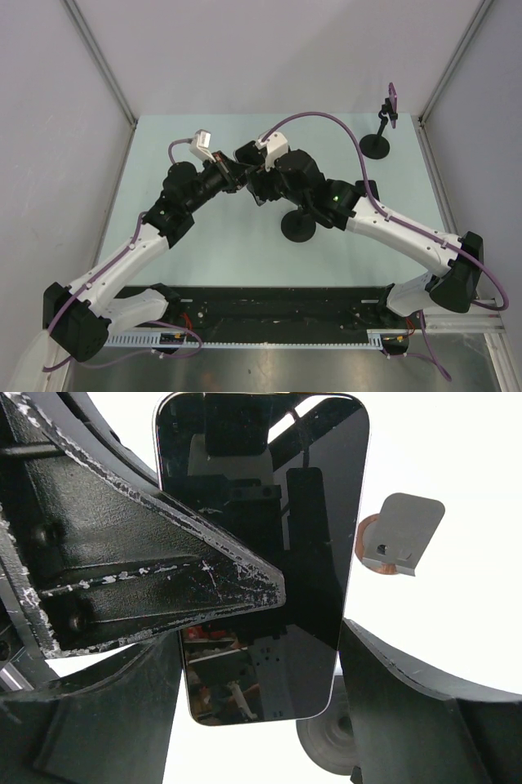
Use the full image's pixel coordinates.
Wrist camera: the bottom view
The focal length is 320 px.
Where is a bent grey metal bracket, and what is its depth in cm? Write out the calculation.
Position in the image: (401, 535)
Endpoints: (385, 563), (417, 497)
Span in the image = √((417 − 385)² + (563 − 497)²) = 73 px
True span ≈ 9.1 cm
Distance = focal length × true span / span in the image = 320 × 9.1 / 73 = 39.9 cm
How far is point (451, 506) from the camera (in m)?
0.470
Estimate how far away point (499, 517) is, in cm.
46.3
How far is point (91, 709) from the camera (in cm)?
6.8
